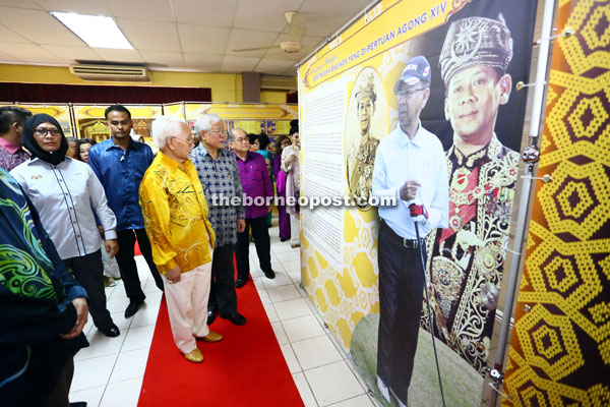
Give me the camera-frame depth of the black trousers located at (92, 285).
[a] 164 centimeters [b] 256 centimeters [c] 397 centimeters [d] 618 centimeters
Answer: [b] 256 centimeters
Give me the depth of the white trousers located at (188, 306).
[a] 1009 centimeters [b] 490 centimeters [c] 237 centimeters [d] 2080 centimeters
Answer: [c] 237 centimeters
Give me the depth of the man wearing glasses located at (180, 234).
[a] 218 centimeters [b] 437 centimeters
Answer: [a] 218 centimeters
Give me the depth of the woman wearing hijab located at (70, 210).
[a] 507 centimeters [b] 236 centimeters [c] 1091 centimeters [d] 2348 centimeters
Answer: [b] 236 centimeters
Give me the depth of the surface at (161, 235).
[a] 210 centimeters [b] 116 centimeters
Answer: [a] 210 centimeters
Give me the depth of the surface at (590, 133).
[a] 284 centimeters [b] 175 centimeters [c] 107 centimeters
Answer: [c] 107 centimeters
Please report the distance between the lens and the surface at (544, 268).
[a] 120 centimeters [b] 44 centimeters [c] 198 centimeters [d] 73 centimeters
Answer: [a] 120 centimeters
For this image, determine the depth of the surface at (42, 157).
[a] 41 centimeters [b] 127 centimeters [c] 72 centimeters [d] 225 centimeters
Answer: [d] 225 centimeters
